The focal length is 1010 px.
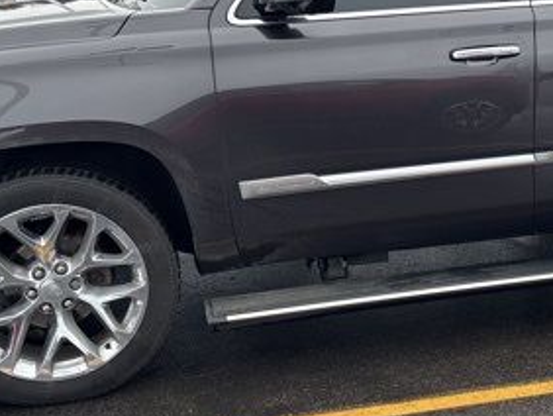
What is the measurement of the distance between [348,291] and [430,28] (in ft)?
3.43

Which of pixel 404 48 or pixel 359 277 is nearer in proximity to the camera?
pixel 404 48

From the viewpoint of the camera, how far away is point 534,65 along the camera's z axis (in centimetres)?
382

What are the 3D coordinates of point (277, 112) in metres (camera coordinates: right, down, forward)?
(0.00, -0.34, 3.66)

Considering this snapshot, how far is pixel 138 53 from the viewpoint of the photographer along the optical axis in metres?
3.61

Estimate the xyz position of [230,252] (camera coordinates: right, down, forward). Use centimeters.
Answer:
(-17, 16, 383)

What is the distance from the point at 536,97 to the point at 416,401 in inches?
49.0

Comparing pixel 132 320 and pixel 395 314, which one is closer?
pixel 132 320

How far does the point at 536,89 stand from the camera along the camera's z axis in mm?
3833

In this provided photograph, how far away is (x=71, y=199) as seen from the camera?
3.63 m

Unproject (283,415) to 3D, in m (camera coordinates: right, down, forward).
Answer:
(0.03, 0.74, 3.70)

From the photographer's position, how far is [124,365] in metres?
3.82

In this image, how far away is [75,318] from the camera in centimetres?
385

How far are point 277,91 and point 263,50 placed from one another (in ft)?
0.52

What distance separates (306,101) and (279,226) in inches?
19.1

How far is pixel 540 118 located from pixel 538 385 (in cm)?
102

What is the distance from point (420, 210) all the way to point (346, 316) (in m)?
0.92

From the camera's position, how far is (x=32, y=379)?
12.4 ft

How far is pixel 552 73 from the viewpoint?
3.83m

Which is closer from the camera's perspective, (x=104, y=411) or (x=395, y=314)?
(x=104, y=411)

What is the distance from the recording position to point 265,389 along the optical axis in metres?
3.92
